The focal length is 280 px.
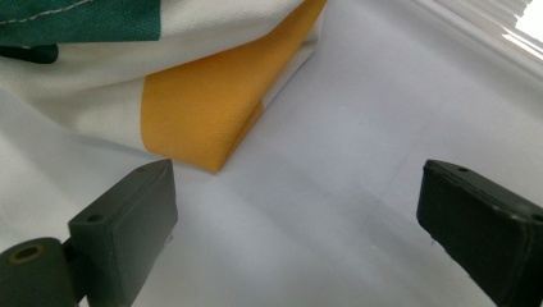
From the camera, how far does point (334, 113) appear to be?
0.488ft

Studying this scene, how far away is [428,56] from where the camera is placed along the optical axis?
0.153 metres

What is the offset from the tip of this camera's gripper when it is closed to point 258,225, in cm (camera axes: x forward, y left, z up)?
(2.4, 1.5, -2.7)

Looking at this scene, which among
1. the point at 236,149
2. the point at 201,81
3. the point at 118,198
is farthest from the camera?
the point at 236,149

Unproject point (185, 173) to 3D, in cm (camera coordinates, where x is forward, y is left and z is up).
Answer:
(14.6, 4.5, -1.0)

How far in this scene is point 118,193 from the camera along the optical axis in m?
0.073

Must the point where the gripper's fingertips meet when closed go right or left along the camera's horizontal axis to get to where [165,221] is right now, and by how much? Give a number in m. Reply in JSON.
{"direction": "left", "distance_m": 0.042}

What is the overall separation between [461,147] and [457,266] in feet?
0.186

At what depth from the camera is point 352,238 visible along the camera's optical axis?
0.130 m

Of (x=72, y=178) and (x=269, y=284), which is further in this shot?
(x=72, y=178)

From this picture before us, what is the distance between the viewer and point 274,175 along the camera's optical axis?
0.142 m

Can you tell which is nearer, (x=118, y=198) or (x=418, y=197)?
(x=118, y=198)

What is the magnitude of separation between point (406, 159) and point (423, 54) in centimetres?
6.2

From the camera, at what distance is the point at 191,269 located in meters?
0.133

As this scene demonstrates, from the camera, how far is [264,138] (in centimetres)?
14.8

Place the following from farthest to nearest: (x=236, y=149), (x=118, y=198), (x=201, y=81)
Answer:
1. (x=236, y=149)
2. (x=201, y=81)
3. (x=118, y=198)

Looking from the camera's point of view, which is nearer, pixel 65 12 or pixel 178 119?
pixel 65 12

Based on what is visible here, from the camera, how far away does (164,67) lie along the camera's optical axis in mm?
108

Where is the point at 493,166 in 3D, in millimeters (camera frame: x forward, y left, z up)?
(134, -108, -6)

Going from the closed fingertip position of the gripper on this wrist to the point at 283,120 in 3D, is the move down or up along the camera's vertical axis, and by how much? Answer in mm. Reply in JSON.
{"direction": "up", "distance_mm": 26}

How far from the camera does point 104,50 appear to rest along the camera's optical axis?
0.100m

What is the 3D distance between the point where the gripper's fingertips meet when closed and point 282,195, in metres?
0.029

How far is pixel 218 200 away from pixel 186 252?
29 millimetres

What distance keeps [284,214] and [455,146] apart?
92 millimetres

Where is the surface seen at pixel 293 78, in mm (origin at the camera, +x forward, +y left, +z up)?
(156, -13, 43)

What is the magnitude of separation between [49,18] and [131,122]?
0.057 m

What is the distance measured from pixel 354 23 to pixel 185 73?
0.104m
